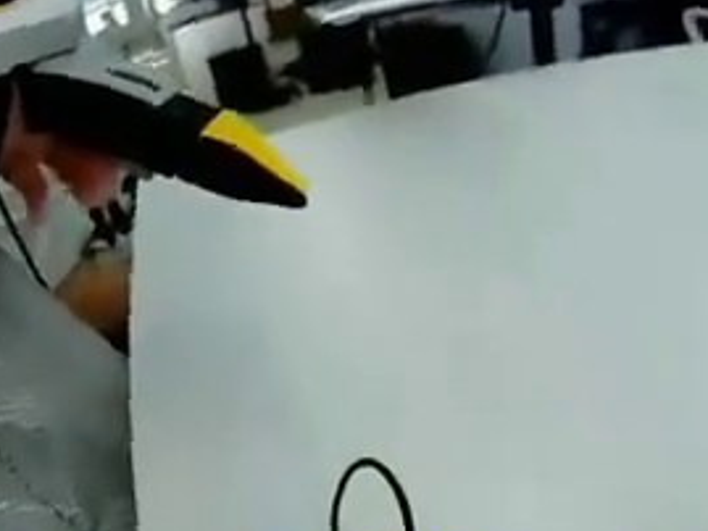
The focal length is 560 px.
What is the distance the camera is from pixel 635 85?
516 mm

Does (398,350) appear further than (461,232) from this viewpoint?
No

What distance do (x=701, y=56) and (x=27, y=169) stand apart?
2.511ft

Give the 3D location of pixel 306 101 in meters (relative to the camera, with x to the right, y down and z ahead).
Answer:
(-0.324, -1.078, 3.544)

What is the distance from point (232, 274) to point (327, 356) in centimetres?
10.3

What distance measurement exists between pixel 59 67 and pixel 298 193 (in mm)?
114

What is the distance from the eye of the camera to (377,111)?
55.2 cm

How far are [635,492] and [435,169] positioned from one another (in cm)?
28.4

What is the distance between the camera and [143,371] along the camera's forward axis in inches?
9.99

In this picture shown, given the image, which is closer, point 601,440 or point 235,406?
point 601,440

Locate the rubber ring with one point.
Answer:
(367, 506)

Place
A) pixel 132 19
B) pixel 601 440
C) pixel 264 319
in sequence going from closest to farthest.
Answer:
pixel 601 440 < pixel 264 319 < pixel 132 19

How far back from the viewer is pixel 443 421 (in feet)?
0.643

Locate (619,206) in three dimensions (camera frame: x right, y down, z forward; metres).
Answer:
(0.157, -0.036, 0.303)

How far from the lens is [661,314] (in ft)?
0.716

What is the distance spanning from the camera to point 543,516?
153 millimetres

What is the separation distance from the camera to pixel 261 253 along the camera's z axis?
0.333 metres

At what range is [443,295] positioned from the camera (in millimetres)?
262
